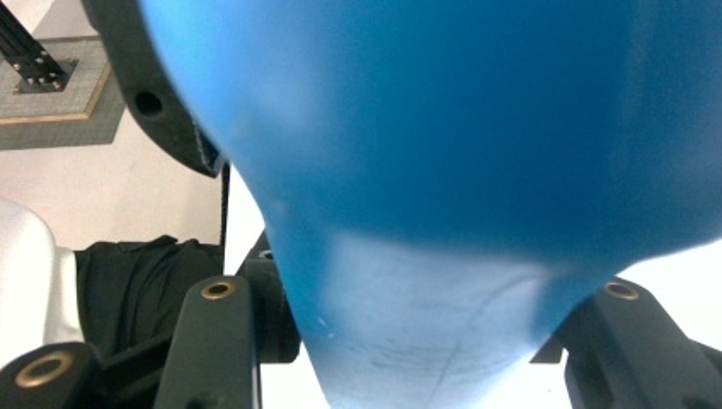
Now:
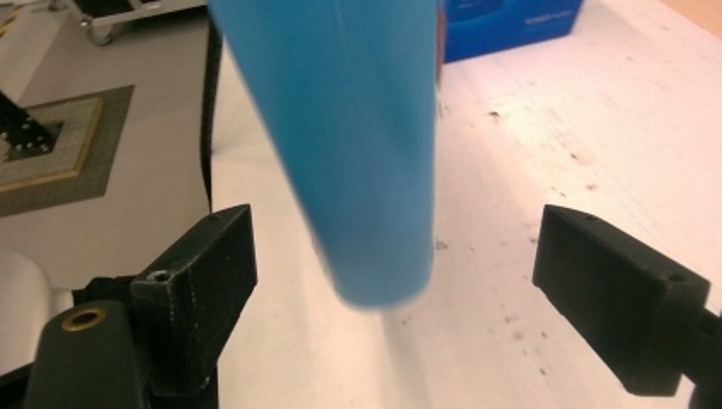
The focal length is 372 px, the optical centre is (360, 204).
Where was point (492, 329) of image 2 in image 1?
hidden
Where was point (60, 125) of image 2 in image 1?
[74, 63]
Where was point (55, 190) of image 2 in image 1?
[63, 130]
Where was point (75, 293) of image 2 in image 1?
[78, 255]
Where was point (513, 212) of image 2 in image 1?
hidden
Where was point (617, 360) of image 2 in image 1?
on the gripper
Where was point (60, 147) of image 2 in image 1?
[72, 87]
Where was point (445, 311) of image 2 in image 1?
hidden
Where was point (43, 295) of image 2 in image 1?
[47, 256]
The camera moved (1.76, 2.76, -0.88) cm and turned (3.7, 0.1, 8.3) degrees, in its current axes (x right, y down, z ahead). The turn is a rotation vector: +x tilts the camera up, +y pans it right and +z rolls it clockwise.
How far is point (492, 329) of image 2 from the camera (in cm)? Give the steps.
Same point in image 1: hidden, so can't triangulate
Depth ~ 22.5 cm
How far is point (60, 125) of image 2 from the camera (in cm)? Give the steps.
Same point in image 1: (74, 63)
Lens distortion: small
Without the rotation = (74, 63) rotated by (-3.7, -0.1, -8.3) degrees = (63, 131)
Disparity in y = 131 - 125 = 6 px, too small to triangulate
Depth ~ 139.0 cm
